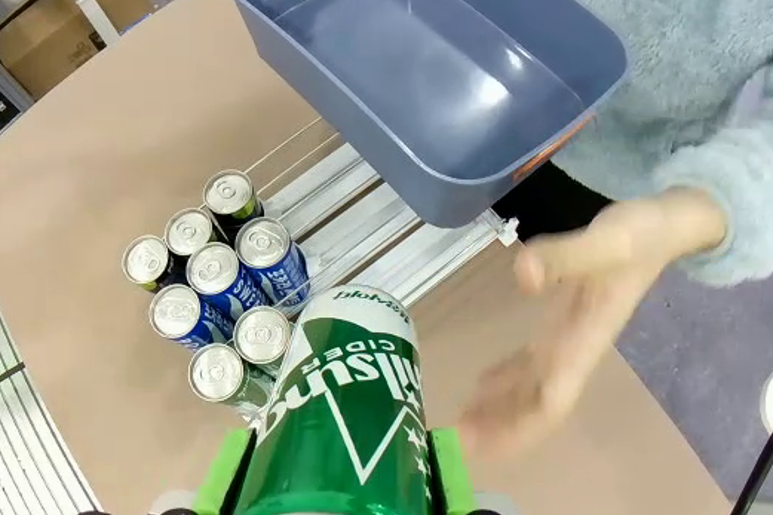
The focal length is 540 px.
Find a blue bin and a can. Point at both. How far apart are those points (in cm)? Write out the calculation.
Blue bin: at (447, 58), depth ≈ 41.5 cm
Can: at (266, 250), depth ≈ 49.1 cm
Offset in the image plane ≈ 22.4 cm
Depth offset = 49.1 - 41.5 = 7.6 cm
Straight-line distance = sqrt(offset in the image plane^2 + depth offset^2) = sqrt(22.4^2 + 7.6^2) = 23.7 cm
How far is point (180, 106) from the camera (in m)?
0.721
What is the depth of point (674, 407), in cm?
136.9
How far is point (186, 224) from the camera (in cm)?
52.6
